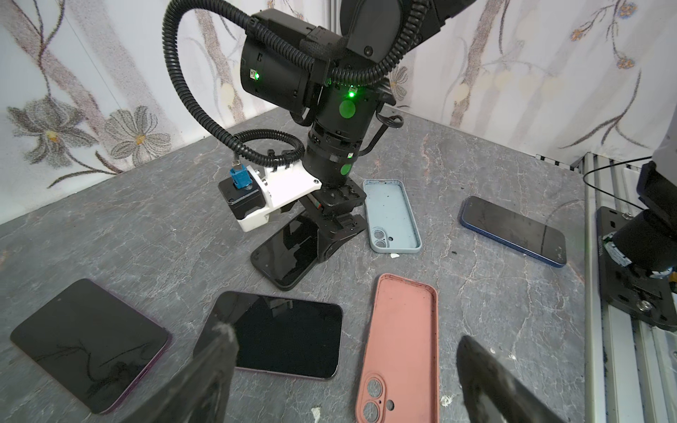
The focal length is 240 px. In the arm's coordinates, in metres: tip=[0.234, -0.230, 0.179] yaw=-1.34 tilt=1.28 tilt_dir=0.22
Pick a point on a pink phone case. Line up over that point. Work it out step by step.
Pink phone case: at (398, 395)
Spot straight below the gripper: (337, 417)
Gap right in the picture ≈ 0.058 m
Gap up in the picture ≈ 0.015 m
Picture right, in the arm's axes = (cos(yaw), sin(yaw)) = (cos(-1.34), sin(-1.34)) = (0.229, -0.973)
Picture up, in the arm's axes = (-sin(yaw), cos(yaw)) = (0.973, 0.229)
Move = gap right * picture right + gap up * picture up = 0.058 * (0.229, -0.973) + 0.015 * (0.973, 0.229) = (0.028, -0.053) m
Target = tip + move = (0.234, -0.230) + (0.028, -0.053) = (0.262, -0.283) m
Length of the move = sqrt(0.028^2 + (-0.053)^2) = 0.060 m
Lined up before moving (within 0.02 m)? 0.060 >= 0.02, so no
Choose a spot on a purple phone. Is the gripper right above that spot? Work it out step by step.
Purple phone: at (88, 338)
Spot straight below the gripper: (337, 417)
Gap right in the picture ≈ -0.255 m
Gap up in the picture ≈ 0.057 m
Picture right, in the arm's axes = (cos(yaw), sin(yaw)) = (cos(-1.34), sin(-1.34)) = (0.229, -0.973)
Picture up, in the arm's axes = (-sin(yaw), cos(yaw)) = (0.973, 0.229)
Move = gap right * picture right + gap up * picture up = -0.255 * (0.229, -0.973) + 0.057 * (0.973, 0.229) = (-0.003, 0.261) m
Target = tip + move = (0.234, -0.230) + (-0.003, 0.261) = (0.231, 0.031) m
Length of the move = sqrt((-0.003)^2 + 0.261^2) = 0.261 m
Lined up (within 0.02 m)? 0.261 >= 0.02, so no
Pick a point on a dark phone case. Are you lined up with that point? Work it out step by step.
Dark phone case: at (506, 243)
Spot straight below the gripper: (337, 417)
Gap right in the picture ≈ 0.249 m
Gap up in the picture ≈ 0.188 m
Picture right, in the arm's axes = (cos(yaw), sin(yaw)) = (cos(-1.34), sin(-1.34)) = (0.229, -0.973)
Picture up, in the arm's axes = (-sin(yaw), cos(yaw)) = (0.973, 0.229)
Move = gap right * picture right + gap up * picture up = 0.249 * (0.229, -0.973) + 0.188 * (0.973, 0.229) = (0.240, -0.199) m
Target = tip + move = (0.234, -0.230) + (0.240, -0.199) = (0.474, -0.429) m
Length of the move = sqrt(0.240^2 + (-0.199)^2) = 0.312 m
Lined up (within 0.02 m)? 0.312 >= 0.02, so no
